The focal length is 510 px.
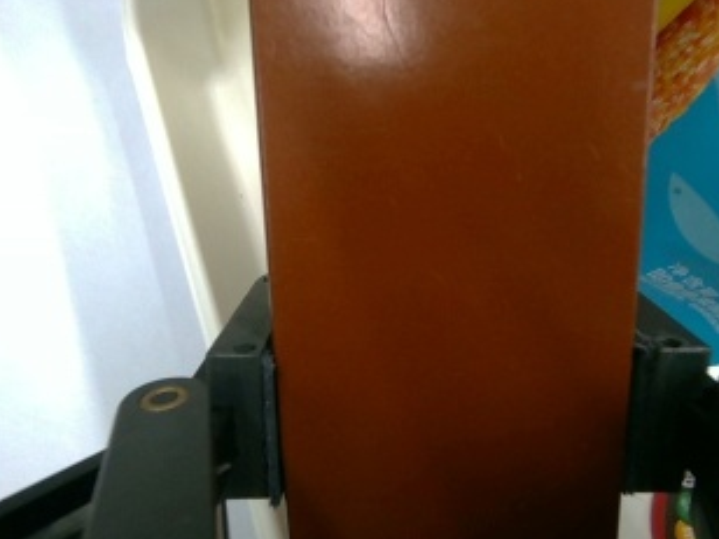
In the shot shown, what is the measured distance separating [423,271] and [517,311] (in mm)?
14

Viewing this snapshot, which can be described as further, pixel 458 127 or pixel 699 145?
pixel 699 145

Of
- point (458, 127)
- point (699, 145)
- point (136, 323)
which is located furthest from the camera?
point (136, 323)

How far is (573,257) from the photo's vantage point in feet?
0.22

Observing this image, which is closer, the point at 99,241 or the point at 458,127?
the point at 458,127

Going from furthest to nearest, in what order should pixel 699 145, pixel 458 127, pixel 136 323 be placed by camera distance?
pixel 136 323, pixel 699 145, pixel 458 127

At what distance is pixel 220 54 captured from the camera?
18.1 cm

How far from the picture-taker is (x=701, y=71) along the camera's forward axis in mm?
126

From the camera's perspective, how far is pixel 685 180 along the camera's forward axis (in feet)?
0.45

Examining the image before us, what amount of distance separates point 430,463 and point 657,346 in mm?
37

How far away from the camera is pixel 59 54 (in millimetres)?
176

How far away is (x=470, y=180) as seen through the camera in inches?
2.54

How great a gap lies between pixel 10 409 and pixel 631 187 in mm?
159

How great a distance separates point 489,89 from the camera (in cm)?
6.2

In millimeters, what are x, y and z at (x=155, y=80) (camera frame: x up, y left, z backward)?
(56, 60, -152)

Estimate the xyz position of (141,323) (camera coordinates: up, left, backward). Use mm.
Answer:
(-16, 65, -156)

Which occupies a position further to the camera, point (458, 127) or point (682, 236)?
point (682, 236)

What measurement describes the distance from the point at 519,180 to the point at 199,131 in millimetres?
133

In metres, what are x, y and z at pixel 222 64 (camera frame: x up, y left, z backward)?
(0.073, 0.048, -0.182)

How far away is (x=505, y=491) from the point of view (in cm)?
7.3

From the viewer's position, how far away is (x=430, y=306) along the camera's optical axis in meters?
0.07

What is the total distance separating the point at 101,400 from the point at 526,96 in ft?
0.46

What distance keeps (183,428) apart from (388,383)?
0.088ft
